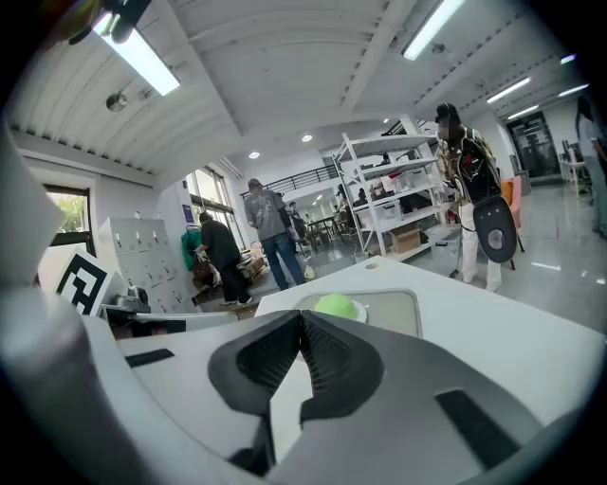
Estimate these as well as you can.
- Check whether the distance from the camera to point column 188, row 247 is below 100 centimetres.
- No
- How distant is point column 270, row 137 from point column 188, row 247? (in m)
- Roughly 2.509 metres
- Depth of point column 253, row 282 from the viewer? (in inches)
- Roughly 101.3 inches
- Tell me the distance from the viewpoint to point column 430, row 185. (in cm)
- Roughly 164.4 centimetres
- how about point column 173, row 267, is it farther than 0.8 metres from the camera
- Yes
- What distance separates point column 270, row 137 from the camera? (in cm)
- Roughly 204.3 centimetres
